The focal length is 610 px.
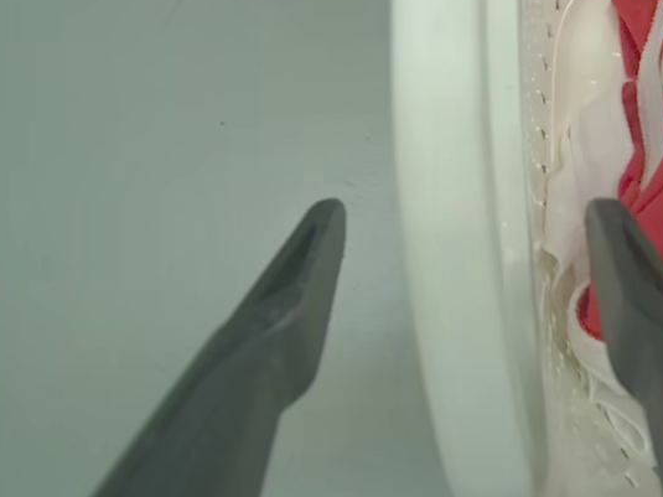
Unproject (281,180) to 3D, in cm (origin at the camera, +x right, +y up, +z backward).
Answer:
(-2.0, 2.9, -26.1)

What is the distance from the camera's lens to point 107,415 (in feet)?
0.92

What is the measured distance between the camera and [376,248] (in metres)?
0.25

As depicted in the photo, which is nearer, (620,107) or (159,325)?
(620,107)

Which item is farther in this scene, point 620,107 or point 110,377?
point 110,377

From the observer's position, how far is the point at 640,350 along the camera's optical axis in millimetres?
77

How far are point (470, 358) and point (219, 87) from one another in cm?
22.3

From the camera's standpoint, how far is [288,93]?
0.862 ft

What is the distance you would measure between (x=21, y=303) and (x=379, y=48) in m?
0.19

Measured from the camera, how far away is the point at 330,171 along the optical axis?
25.6 centimetres

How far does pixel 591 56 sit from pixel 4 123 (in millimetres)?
252

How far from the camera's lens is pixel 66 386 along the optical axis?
28.3 cm

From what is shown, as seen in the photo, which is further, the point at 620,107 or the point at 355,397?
the point at 355,397

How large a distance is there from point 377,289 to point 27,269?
152 millimetres

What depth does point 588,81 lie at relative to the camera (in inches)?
6.59

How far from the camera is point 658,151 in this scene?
0.14m

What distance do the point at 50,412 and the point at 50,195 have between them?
0.09 metres

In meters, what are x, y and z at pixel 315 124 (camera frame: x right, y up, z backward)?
(-0.006, 0.053, -0.259)

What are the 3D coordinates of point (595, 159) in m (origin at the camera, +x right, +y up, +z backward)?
(0.075, 0.025, -0.160)

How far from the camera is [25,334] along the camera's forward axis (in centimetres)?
28.8

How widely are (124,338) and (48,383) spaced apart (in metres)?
0.04
